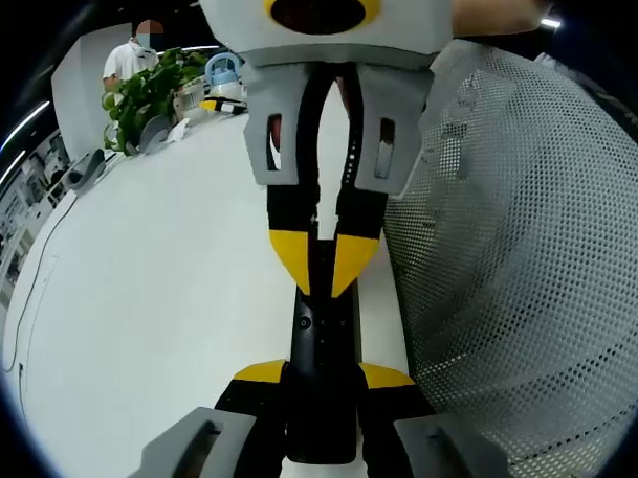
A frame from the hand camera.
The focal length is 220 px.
Report the depth value at the black remote control @ (321,371). 10.1 cm
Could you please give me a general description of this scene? Gripper jaws with yellow tips are positioned around a slim black object on a white table. A grey mesh container stands on the right, and a plant and other items are at the far end of the table. A person in a white top is in the background.
Would the white table @ (157,298) be more than 10 cm from the camera in this shot? Yes
What is the true 3D distance from the black remote control @ (321,371) to the white table @ (157,298)? 15.0 cm
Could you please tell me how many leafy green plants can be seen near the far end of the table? There is one leafy green plant.
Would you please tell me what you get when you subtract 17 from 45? Subtracting 17 from 45 gives 28.
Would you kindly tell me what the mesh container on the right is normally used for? It is normally used for holding or storing things.
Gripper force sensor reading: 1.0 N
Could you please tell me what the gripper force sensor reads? 1.0 N
